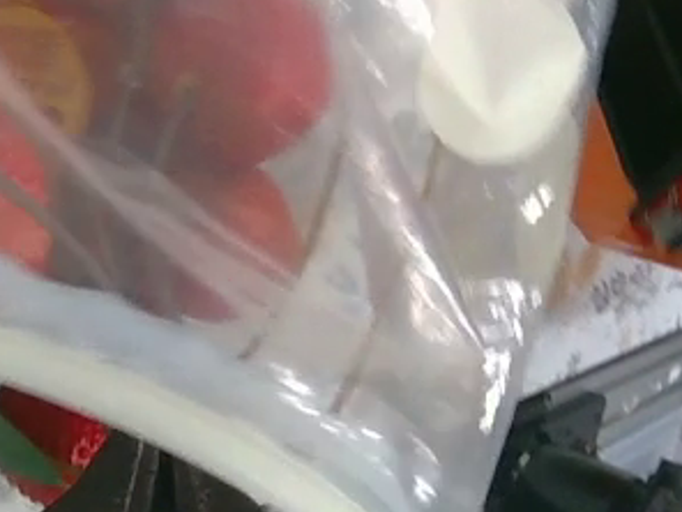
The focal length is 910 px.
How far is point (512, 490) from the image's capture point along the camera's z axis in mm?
512

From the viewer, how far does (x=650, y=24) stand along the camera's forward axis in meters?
0.255

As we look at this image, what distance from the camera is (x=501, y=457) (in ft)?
1.708

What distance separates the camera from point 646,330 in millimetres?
647

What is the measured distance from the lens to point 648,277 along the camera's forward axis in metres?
0.620

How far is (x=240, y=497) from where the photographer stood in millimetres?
103

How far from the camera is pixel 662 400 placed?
0.714m

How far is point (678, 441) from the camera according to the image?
0.778 m
